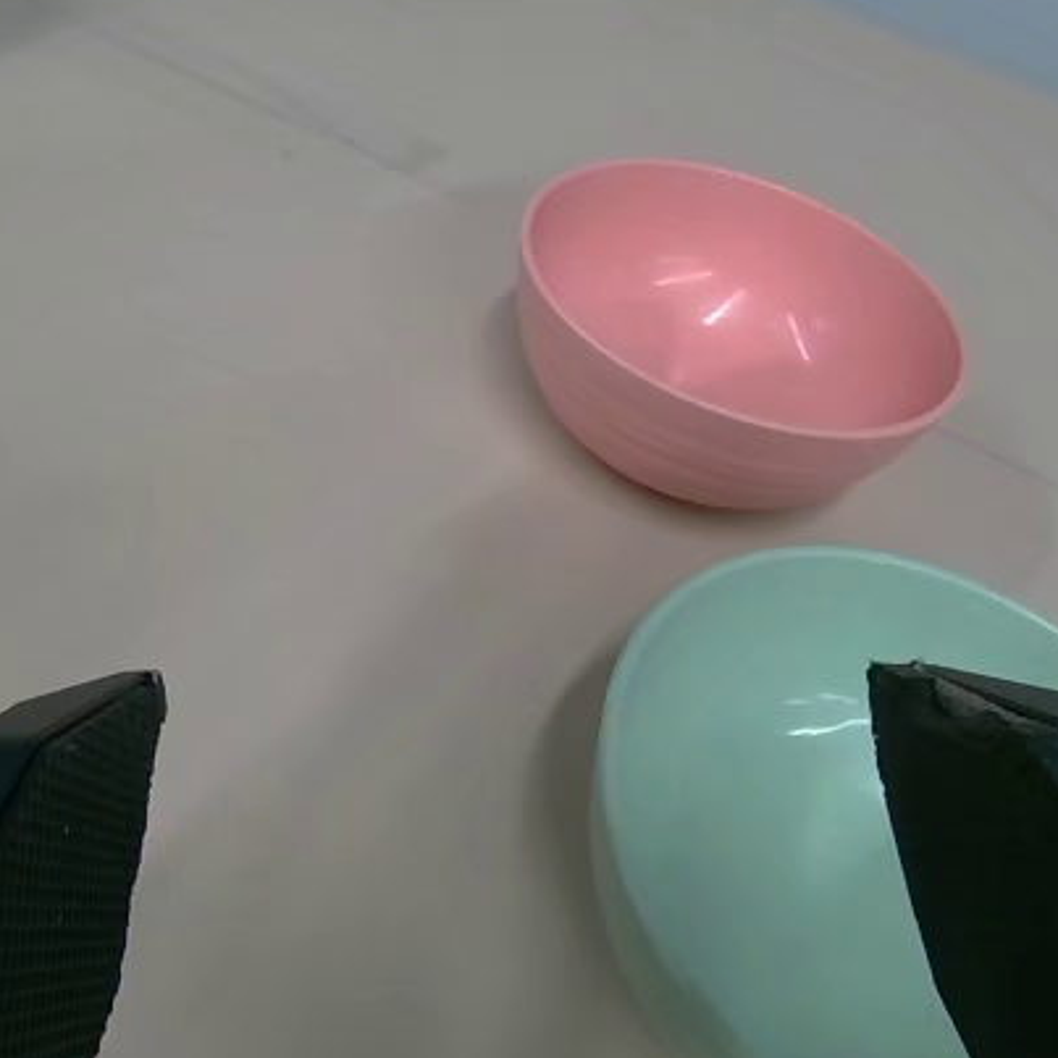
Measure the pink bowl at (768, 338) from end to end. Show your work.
Real size ~ 12.5 cm
Endpoints: (521, 319), (958, 354)
Size in the image = sqrt((958 - 521)**2 + (354 - 319)**2) = 438 px
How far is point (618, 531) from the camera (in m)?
0.287
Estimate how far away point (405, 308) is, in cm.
33.7
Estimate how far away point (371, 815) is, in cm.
22.0
